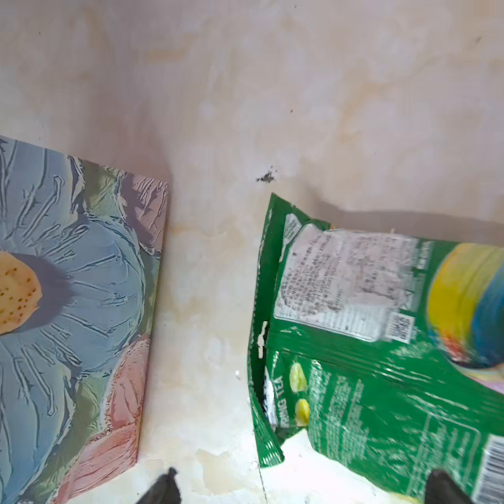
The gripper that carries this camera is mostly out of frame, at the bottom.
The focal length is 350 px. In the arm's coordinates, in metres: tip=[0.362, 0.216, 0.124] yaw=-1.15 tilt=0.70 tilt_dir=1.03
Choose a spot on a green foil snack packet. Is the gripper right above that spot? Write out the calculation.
Green foil snack packet: pixel (398, 375)
Where the gripper would land: (364, 422)
Gap right in the image ≈ 0.016 m
Gap up in the image ≈ 0.021 m
Image right, in the arm's axes = (cos(yaw), sin(yaw)) = (cos(-1.15), sin(-1.15)) = (0.408, -0.913)
Image up, in the arm's axes = (-sin(yaw), cos(yaw)) = (0.913, 0.408)
Move = gap right × image right + gap up × image up = 0.016 × (0.408, -0.913) + 0.021 × (0.913, 0.408) = (0.026, -0.006) m
Goal = tip + move = (0.362, 0.216) + (0.026, -0.006) = (0.388, 0.210) m
Distance to move = √(0.026² + (-0.006)²) = 0.027 m
Lined up (within 0.02 m)? 0.027 ≥ 0.02, so no
